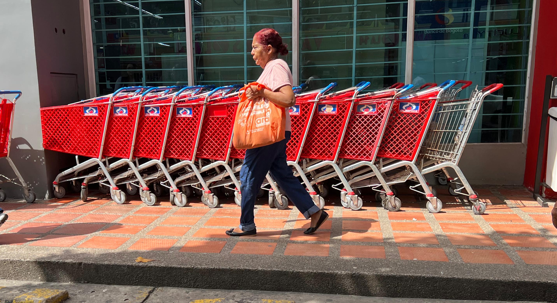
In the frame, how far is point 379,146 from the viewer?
4938 mm

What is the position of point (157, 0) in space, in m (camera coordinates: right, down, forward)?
(-1.61, -2.00, 6.46)

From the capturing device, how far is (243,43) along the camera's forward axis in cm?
645

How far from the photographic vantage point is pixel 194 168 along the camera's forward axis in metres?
5.28

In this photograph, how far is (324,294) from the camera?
11.1 ft

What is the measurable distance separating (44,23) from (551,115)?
564 centimetres

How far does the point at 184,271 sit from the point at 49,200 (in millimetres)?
3083

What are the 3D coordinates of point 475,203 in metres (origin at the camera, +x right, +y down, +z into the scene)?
(1.94, 0.51, 4.80)

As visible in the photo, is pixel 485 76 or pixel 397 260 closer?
pixel 397 260

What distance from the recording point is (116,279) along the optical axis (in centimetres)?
358

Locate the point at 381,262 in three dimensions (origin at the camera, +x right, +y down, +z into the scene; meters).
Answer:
(0.74, 0.79, 3.49)

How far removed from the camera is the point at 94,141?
5527 mm

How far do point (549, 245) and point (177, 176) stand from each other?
4258 mm

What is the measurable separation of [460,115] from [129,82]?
4.31 m

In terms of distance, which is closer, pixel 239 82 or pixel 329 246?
pixel 329 246

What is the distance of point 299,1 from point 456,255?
3882 millimetres

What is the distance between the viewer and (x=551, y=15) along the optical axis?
529 cm

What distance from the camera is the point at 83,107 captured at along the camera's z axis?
5.45 metres

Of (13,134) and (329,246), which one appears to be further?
(13,134)

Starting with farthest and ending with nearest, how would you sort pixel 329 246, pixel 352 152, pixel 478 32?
pixel 478 32 > pixel 352 152 > pixel 329 246

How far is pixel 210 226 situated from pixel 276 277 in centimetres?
131

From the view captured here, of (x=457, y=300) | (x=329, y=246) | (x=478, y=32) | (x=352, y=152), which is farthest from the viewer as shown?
(x=478, y=32)

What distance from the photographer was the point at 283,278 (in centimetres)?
340
